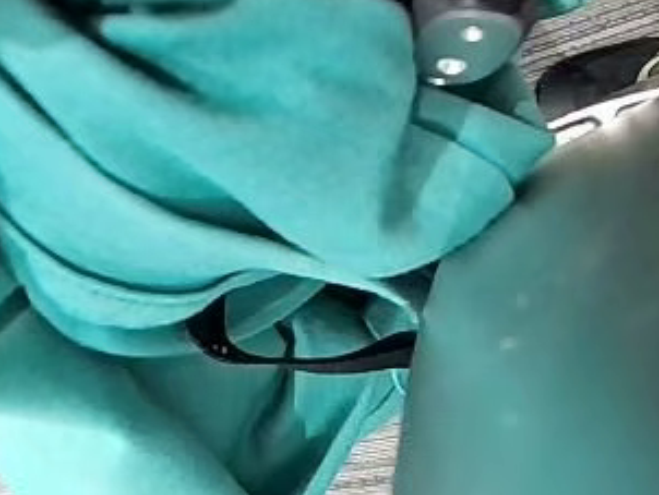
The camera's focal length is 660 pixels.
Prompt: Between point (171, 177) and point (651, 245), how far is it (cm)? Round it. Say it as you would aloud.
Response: seven centimetres

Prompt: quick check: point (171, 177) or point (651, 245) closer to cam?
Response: point (171, 177)

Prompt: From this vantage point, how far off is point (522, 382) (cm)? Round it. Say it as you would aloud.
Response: ten centimetres

